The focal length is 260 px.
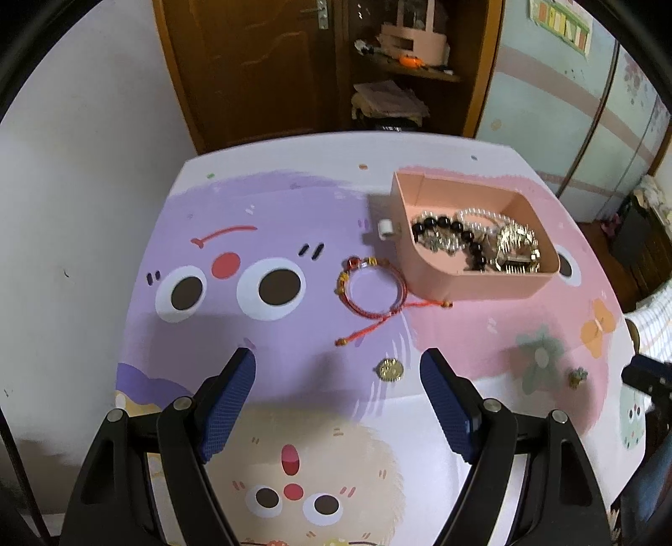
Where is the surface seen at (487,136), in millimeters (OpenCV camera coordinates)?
(592, -572, 745)

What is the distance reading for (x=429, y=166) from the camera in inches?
13.36

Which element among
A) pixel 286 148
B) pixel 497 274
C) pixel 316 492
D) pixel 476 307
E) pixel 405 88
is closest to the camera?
pixel 316 492

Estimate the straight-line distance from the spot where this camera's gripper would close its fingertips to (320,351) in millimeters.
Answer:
77

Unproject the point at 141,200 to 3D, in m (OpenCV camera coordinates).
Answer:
(-0.791, -0.346, 0.802)

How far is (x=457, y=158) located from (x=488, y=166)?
0.060 metres

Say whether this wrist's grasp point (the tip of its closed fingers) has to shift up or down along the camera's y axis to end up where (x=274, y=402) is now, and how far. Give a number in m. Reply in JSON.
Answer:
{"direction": "down", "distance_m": 0.056}

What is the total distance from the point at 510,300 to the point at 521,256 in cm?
4.9

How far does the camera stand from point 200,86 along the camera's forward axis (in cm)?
92.6

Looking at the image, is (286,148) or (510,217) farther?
(286,148)

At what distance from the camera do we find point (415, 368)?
19.5 cm

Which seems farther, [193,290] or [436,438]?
[193,290]

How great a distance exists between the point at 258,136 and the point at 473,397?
5.230ft

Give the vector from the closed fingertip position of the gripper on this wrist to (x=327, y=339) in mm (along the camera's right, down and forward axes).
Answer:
(-5, 10, 79)

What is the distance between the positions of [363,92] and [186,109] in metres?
0.951

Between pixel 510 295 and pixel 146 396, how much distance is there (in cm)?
36.7

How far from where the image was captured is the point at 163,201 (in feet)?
3.190

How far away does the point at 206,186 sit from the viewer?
32.6cm

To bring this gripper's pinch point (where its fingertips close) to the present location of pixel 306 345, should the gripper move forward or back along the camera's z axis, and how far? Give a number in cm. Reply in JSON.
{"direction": "forward", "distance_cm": 7.7}

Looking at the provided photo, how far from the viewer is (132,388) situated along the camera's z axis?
181 mm

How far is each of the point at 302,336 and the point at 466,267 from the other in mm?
176

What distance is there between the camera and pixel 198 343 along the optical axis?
0.683ft

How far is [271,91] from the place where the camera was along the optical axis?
105.6 centimetres

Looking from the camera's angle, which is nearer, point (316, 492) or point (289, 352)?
point (316, 492)

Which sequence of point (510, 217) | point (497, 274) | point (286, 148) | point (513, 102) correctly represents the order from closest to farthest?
point (497, 274), point (510, 217), point (286, 148), point (513, 102)

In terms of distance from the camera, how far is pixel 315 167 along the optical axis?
335mm

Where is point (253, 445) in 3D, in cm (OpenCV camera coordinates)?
(-6.2, 12.4, 16.4)
